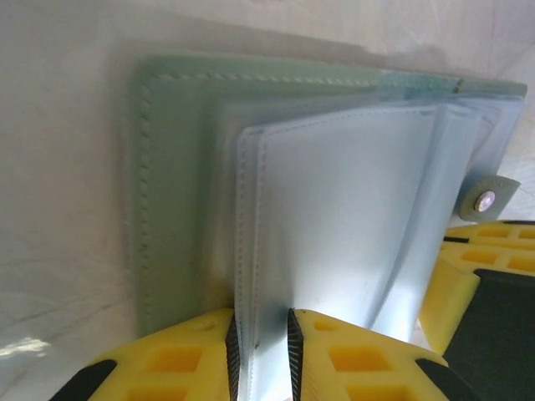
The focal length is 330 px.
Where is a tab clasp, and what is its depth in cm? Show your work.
Pixel: (487, 199)
Edges: (470, 220), (500, 176)
Span in pixels = √((500 - 470)² + (220 - 176)²) = 53 px
True span ≈ 2.1 cm
Depth = focal length · true span / span in pixels = 330 · 2.1 / 53 = 13.1 cm
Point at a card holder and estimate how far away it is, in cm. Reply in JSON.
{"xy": [171, 209], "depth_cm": 6.8}
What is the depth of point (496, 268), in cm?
10.0
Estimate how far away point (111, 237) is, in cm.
6.5
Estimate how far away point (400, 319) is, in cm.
12.7
